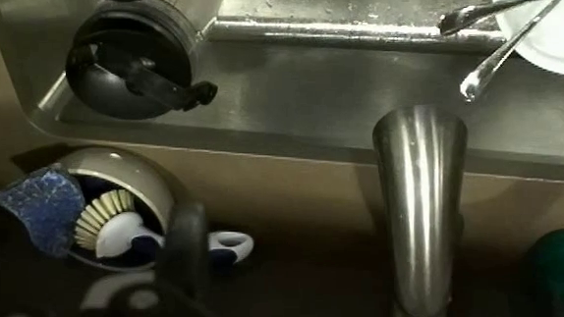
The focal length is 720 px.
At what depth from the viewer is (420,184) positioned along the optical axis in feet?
1.199

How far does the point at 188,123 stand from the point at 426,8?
25.1cm

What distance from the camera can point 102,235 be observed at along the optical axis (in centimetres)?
62.6

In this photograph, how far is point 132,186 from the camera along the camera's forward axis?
61.8 centimetres

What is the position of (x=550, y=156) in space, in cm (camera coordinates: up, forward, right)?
(0.2, 59.2, 21.9)

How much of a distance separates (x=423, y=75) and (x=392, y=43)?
0.050 meters

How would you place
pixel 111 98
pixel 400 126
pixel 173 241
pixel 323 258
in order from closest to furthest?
pixel 173 241
pixel 400 126
pixel 111 98
pixel 323 258

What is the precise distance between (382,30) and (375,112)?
0.103m

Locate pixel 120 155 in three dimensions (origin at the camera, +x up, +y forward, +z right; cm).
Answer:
(0.3, 63.6, -14.3)

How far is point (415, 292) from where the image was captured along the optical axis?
0.404 meters

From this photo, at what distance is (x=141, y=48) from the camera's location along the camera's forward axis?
0.546 metres

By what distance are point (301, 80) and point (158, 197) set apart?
177mm

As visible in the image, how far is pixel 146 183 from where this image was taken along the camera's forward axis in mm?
632

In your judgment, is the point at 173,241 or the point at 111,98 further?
the point at 111,98

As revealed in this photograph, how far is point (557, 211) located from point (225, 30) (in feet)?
1.201

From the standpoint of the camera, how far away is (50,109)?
65.9 cm

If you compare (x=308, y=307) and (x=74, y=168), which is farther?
(x=308, y=307)

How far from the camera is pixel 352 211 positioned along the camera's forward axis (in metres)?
0.638

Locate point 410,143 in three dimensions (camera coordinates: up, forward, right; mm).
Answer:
(7, 365, 65)

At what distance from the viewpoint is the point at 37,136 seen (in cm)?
65.4

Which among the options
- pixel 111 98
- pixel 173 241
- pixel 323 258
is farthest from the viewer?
pixel 323 258

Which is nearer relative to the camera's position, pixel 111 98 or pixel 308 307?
pixel 111 98

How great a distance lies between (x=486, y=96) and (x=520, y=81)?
0.037m
